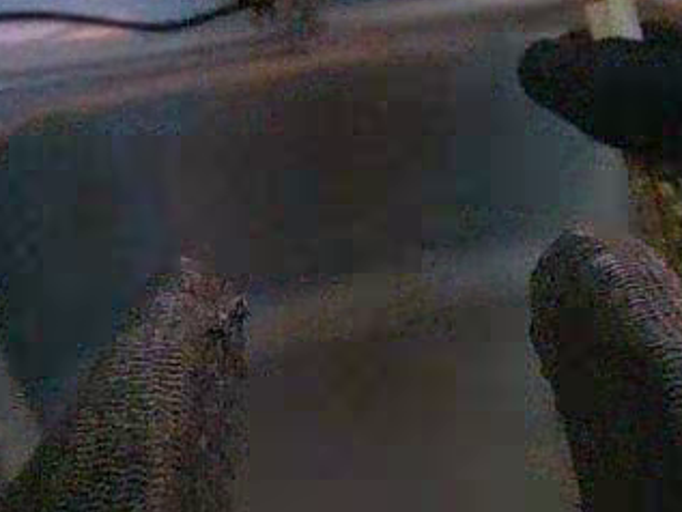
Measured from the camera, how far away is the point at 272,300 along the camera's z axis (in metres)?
0.541

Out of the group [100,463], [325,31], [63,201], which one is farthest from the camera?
[325,31]

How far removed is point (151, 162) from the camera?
464 mm

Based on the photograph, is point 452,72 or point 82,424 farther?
point 452,72

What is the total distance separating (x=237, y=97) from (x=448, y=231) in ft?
0.608

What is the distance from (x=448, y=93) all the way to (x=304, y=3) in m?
0.108

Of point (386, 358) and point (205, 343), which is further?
point (386, 358)

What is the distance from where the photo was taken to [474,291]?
23.62 inches

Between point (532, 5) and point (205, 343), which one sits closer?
point (205, 343)

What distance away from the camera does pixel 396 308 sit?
0.577 meters

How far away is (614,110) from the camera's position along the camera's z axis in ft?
0.733

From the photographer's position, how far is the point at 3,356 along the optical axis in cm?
25.2

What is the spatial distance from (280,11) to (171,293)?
453 mm

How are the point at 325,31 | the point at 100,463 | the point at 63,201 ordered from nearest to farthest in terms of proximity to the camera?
the point at 100,463
the point at 63,201
the point at 325,31

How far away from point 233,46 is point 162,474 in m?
0.460

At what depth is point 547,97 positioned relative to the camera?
0.248 m

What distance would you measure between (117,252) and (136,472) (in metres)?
0.411

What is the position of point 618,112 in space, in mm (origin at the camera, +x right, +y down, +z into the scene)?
(71, -36, 223)

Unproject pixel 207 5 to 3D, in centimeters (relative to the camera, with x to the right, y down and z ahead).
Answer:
(-8.2, -15.3, 53.1)

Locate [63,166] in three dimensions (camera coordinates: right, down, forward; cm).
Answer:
(-13.7, -4.4, 42.6)

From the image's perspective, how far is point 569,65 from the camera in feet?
0.781

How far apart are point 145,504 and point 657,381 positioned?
43mm

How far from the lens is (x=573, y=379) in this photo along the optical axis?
3.60 inches
